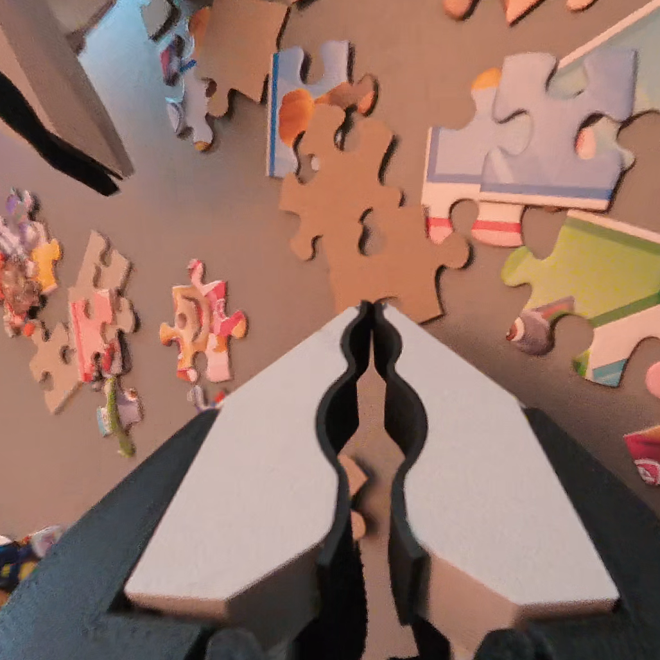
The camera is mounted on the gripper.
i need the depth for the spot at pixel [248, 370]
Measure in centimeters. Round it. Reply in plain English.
The z-distance from the camera to the spot at pixel [248, 370] is 21 cm.
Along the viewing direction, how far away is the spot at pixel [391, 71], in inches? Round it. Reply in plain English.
The camera is separated from the spot at pixel [391, 71] by 7 in.
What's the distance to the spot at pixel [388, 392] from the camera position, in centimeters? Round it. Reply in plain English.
From the viewpoint of this photo, the spot at pixel [388, 392] is 10 cm away.
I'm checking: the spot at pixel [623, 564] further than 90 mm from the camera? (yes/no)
no
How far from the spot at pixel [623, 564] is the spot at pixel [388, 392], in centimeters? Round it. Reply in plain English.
The real-world distance between the spot at pixel [388, 392] and the spot at pixel [623, 564] is approximately 5 cm.
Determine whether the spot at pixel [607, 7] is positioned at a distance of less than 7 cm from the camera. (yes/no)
no
